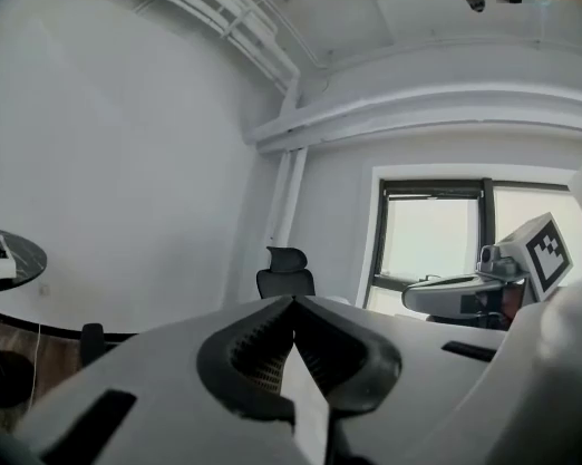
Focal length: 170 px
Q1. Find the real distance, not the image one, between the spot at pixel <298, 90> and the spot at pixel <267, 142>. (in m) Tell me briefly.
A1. 0.86 meters

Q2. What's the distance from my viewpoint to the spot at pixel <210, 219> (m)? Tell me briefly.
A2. Around 1.45 meters.

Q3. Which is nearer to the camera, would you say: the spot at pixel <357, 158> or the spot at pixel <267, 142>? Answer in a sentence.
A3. It's the spot at pixel <357, 158>.

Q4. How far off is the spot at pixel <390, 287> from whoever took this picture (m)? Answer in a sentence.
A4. I'd estimate 1.31 meters.

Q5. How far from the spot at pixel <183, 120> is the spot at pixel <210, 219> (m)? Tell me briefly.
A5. Just about 0.90 meters.

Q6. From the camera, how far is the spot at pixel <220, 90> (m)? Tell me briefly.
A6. Around 1.26 meters.

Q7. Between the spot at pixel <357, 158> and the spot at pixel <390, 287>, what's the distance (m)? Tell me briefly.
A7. Somewhere around 1.17 meters.

